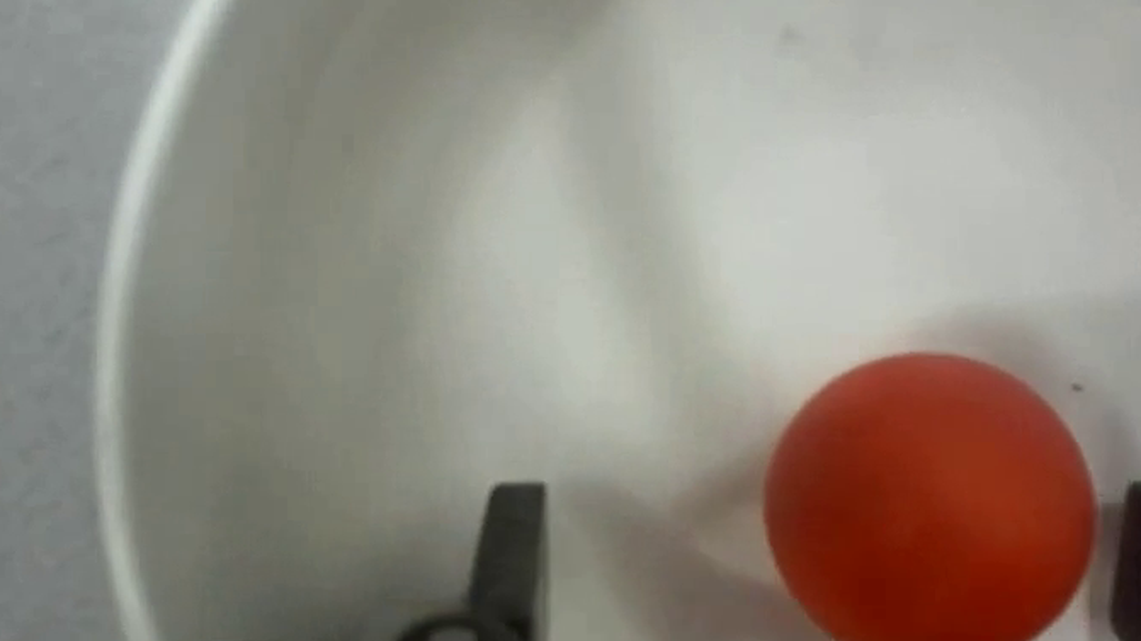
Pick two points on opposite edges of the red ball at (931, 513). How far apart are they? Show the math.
Real span ~ 3.9 cm
Edge pixels: (819, 392), (1042, 633)
Span in the image = sqrt((1042 - 819)**2 + (633 - 392)**2) = 328 px
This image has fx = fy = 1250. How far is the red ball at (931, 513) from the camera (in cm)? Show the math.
Distance = focal length * real span / span in the image = 1250 * 3.9 / 328 = 14.9 cm
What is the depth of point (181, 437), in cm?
13.5
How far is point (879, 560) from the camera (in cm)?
14.9
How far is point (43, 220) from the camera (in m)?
0.20
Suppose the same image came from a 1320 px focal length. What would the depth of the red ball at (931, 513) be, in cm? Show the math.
Distance = focal length * real span / span in the image = 1320 * 3.9 / 328 = 15.7 cm
